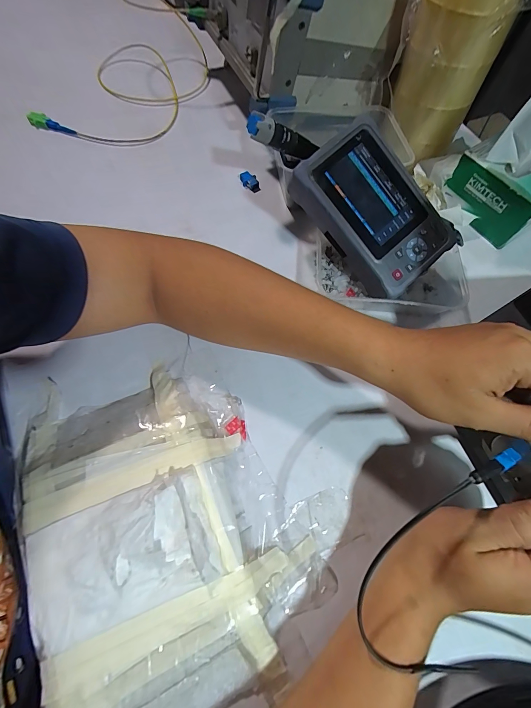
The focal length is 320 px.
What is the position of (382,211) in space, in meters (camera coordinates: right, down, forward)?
(0.126, -0.153, 0.320)

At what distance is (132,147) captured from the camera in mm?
453

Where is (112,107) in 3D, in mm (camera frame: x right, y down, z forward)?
(-245, -403, 521)

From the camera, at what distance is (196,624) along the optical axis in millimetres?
235

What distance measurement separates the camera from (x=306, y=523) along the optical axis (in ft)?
0.939

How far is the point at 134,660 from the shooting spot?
227 millimetres

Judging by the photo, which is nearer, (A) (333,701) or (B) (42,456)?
(A) (333,701)

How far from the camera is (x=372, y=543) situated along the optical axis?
10.97 inches

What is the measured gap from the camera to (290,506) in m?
0.291

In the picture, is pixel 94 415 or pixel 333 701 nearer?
pixel 333 701

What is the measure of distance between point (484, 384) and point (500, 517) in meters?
0.086

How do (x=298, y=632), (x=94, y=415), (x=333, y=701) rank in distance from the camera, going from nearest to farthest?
(x=333, y=701)
(x=298, y=632)
(x=94, y=415)

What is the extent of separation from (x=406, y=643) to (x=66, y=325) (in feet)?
1.041

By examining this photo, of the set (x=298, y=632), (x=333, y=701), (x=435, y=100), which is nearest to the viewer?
(x=333, y=701)

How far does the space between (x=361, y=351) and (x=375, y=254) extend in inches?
5.85

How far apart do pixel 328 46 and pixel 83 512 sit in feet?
1.756

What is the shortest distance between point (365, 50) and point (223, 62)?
0.934 feet

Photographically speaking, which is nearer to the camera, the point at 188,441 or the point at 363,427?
the point at 188,441

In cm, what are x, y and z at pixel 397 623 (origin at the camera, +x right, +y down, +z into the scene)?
(8.9, 17.7, 21.3)

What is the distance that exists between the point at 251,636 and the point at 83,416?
22.4cm

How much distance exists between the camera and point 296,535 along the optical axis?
0.927 ft

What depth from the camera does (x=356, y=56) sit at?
37.8cm

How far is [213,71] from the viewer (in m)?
0.538
